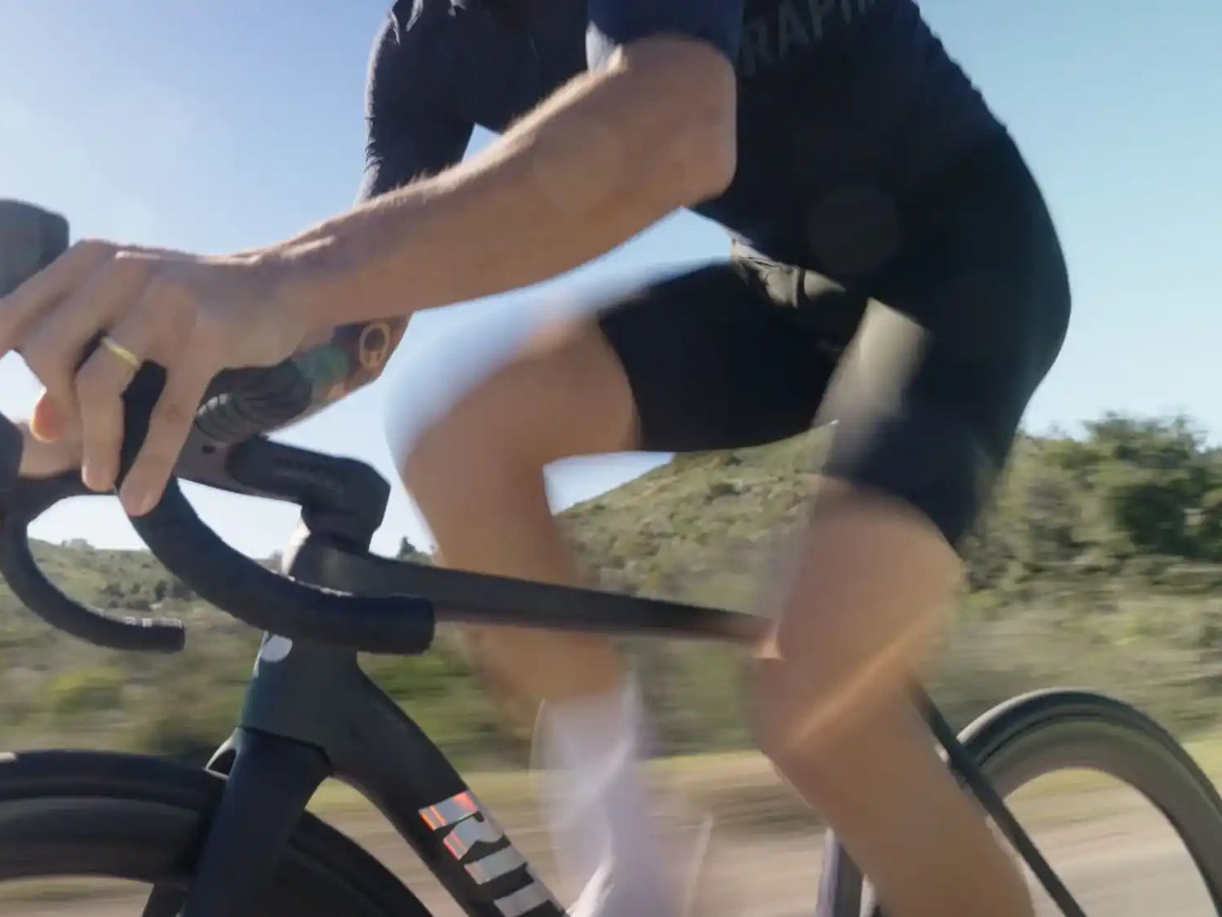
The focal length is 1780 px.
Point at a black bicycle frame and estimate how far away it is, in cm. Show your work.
Pixel: (403, 774)
Opposite edges: (212, 760), (1009, 813)
Size in the image = sqrt((1009 - 212)**2 + (813 - 760)**2) = 799 px
Real size ~ 49.1 cm
Distance = focal length * real size / size in the image = 1780 * 49.1 / 799 = 109.4 cm
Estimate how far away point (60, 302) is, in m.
0.908
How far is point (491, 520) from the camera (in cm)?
142.2
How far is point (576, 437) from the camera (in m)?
1.500
